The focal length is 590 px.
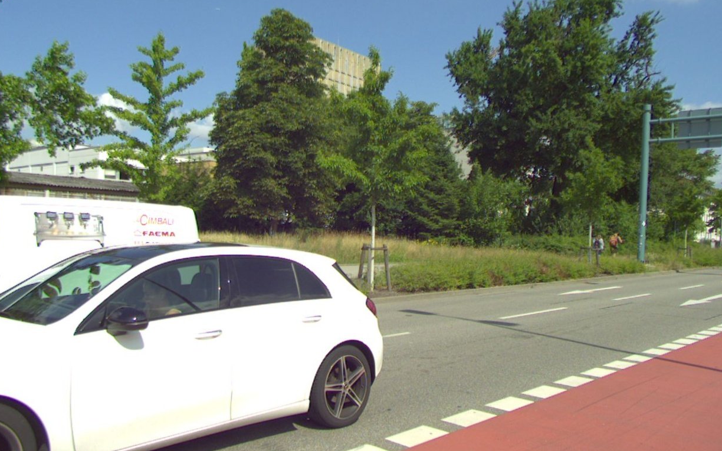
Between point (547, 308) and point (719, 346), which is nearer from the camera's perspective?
point (719, 346)

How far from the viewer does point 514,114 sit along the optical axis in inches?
1692

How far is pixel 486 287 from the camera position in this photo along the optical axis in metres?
17.4

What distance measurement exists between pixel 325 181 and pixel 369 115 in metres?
13.3

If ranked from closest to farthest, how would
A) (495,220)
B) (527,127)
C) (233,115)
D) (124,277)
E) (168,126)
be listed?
(124,277), (168,126), (233,115), (495,220), (527,127)

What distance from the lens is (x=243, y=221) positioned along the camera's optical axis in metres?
33.6

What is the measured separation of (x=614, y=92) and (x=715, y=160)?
20.7m

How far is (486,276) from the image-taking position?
17.8 meters

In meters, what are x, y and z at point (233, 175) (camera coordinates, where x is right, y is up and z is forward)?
(-5.77, 2.16, 26.06)

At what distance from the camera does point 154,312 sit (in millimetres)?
3938

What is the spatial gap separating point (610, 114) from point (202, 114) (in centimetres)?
2976

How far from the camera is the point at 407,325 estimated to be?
10377 millimetres

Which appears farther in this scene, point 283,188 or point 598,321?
point 283,188

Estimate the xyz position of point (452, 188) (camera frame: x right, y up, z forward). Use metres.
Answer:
(5.38, 2.12, 36.10)

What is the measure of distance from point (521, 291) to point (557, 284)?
3.58 m

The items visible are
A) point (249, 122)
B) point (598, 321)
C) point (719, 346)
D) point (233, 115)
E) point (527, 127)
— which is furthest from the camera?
point (527, 127)

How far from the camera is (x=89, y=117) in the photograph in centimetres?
1777

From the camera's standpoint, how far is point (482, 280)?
58.3 ft

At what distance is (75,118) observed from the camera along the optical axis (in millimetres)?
18095

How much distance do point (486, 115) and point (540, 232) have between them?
30.2ft

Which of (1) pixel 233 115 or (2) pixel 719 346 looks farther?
(1) pixel 233 115

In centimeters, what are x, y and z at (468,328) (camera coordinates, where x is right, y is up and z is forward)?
(180, -168, 1025)

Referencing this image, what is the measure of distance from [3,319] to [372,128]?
1204 cm
